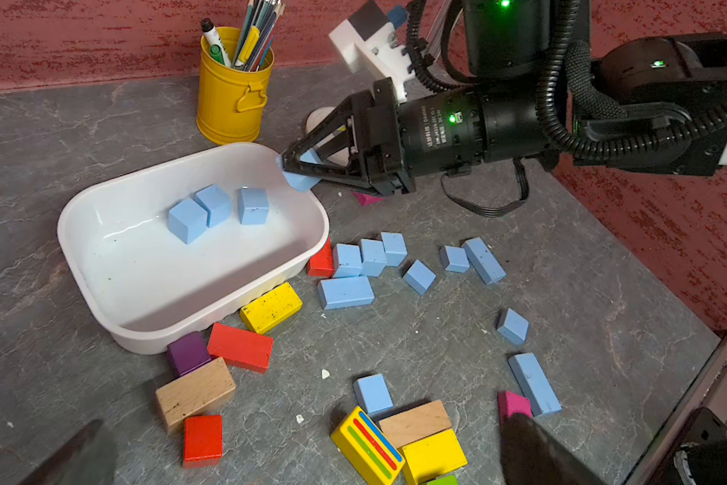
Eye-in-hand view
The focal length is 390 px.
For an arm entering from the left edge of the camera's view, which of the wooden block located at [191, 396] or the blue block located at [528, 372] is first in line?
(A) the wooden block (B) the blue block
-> A
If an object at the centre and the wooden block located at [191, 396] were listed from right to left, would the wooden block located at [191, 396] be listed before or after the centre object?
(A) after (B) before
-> A
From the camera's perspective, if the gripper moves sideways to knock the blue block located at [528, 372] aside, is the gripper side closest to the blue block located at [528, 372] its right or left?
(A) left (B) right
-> B
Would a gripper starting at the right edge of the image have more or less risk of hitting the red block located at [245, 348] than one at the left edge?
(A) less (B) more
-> A
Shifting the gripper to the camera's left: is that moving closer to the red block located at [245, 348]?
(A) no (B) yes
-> B
